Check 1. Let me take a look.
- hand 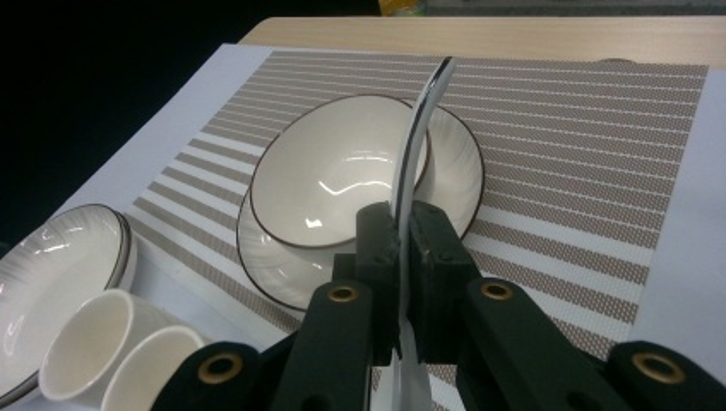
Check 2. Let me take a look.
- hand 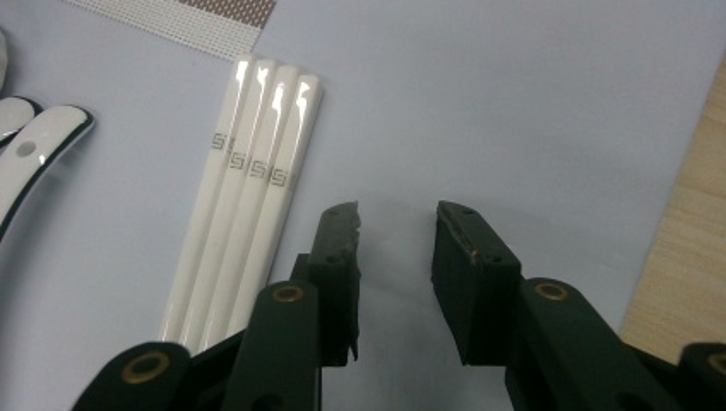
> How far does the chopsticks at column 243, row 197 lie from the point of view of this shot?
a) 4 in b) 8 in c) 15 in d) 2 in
a)
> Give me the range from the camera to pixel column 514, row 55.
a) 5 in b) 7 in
a)
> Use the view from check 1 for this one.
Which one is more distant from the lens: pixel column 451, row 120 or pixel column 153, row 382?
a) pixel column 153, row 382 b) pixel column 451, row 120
b)
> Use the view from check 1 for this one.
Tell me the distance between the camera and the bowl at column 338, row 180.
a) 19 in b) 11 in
b)
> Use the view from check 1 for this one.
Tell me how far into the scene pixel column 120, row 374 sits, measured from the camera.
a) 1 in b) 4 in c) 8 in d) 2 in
c)
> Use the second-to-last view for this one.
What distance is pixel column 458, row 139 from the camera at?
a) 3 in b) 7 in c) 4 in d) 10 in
d)
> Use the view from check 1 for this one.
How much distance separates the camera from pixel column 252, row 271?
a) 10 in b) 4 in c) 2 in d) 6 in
a)
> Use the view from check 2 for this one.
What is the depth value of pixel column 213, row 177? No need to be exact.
5 in
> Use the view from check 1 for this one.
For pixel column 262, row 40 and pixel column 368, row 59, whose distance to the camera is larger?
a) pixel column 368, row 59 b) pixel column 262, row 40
b)
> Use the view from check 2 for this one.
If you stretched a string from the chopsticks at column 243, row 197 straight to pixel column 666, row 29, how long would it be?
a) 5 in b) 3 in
a)
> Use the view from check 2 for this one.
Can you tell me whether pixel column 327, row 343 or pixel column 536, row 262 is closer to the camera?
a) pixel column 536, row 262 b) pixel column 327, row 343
b)
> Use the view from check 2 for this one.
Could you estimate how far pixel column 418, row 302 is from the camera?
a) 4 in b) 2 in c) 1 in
a)
